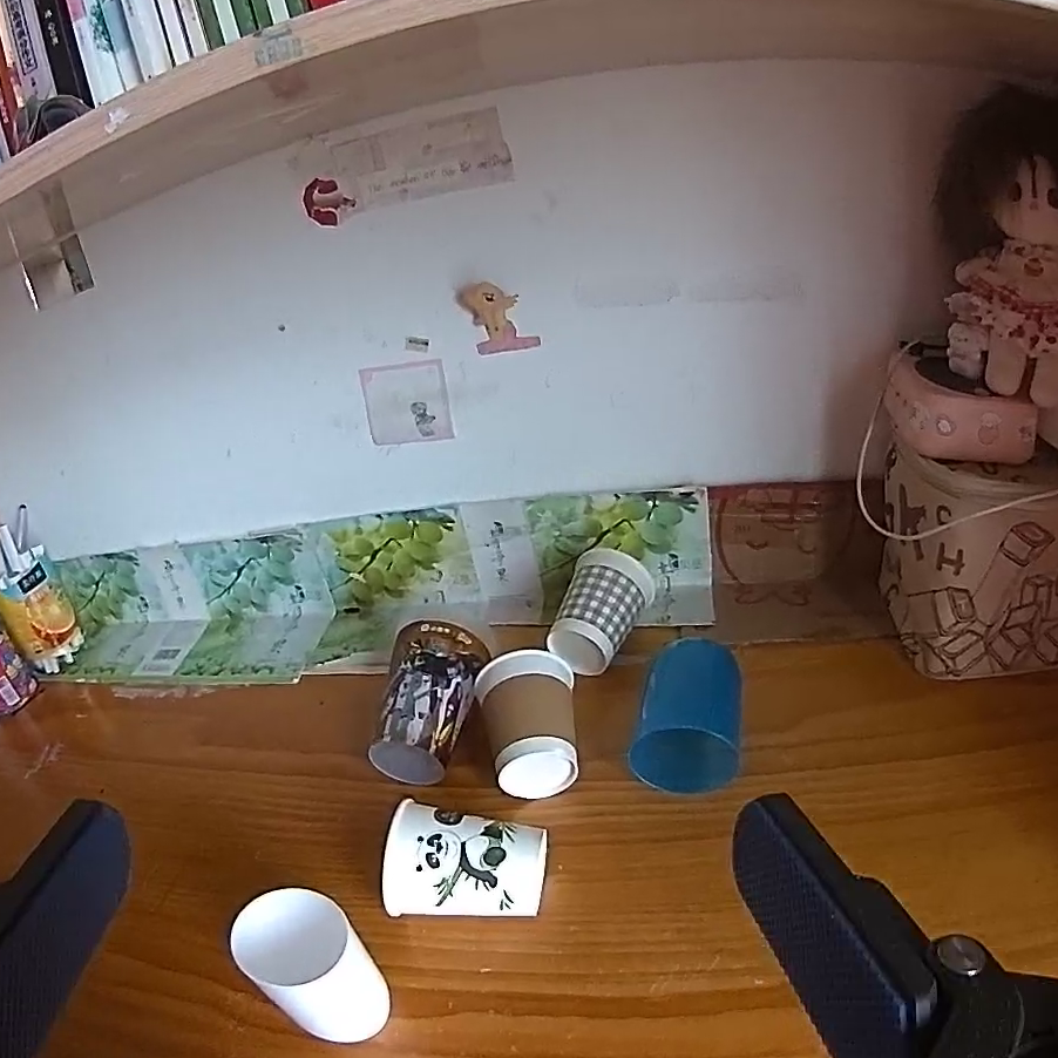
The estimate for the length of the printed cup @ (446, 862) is 89 millimeters.
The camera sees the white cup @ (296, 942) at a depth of 334 millimeters.
